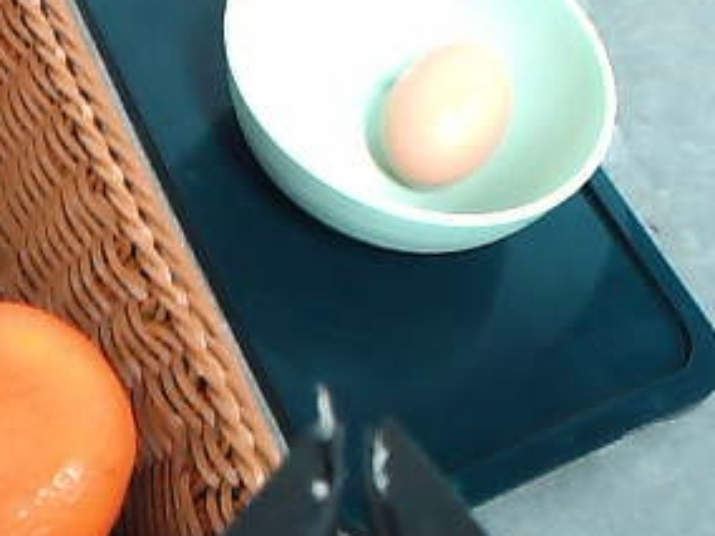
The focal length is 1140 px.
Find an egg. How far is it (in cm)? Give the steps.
Pixel: (446, 109)
Opposite edges: (394, 88), (500, 141)
Apparent span = √((500 - 394)² + (141 - 88)²) = 119 px
Physical span ≈ 4.4 cm
Depth = focal length × physical span / apparent span = 1140 × 4.4 / 119 = 42.2 cm
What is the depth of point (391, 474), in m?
0.111
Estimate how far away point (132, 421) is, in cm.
28.7
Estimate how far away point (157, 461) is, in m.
0.307
